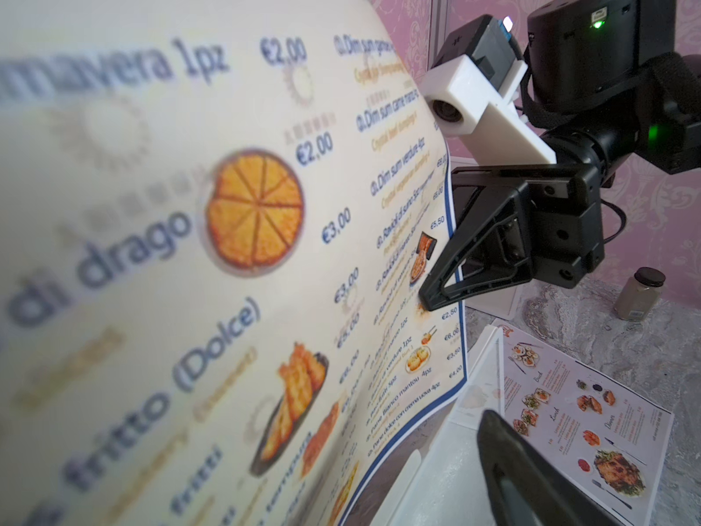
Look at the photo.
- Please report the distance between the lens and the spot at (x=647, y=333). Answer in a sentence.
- Its depth is about 59.5 cm.
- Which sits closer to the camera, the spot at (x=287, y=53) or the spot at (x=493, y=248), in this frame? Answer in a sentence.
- Pretty sure it's the spot at (x=287, y=53).
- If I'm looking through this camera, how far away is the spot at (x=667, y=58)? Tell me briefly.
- About 17.7 cm.
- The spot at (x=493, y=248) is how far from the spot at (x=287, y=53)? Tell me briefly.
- Just about 17.6 cm.
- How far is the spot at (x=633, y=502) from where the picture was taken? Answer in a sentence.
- Its depth is about 40.6 cm.
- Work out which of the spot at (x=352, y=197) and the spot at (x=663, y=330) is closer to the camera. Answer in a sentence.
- The spot at (x=352, y=197) is nearer the lens.
